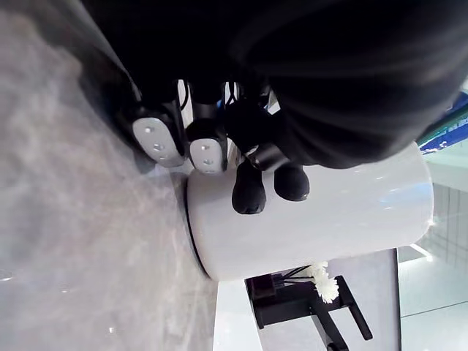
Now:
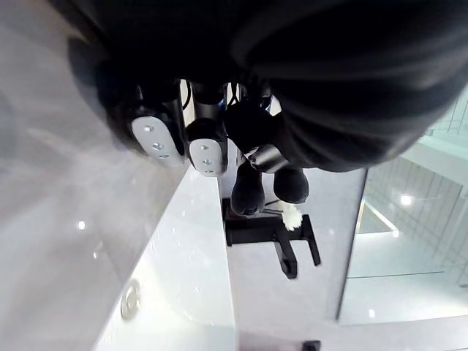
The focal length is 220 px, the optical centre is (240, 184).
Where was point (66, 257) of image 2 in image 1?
out of view
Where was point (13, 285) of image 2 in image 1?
out of view
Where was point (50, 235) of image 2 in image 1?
out of view
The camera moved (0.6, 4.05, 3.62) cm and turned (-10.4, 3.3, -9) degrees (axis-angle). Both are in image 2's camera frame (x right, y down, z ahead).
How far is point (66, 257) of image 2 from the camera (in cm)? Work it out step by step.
Match in image 1: out of view, so can't triangulate
Estimated depth ≈ 8.5 cm
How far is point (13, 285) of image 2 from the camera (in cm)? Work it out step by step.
Match in image 1: out of view, so can't triangulate
Estimated depth ≈ 6.6 cm
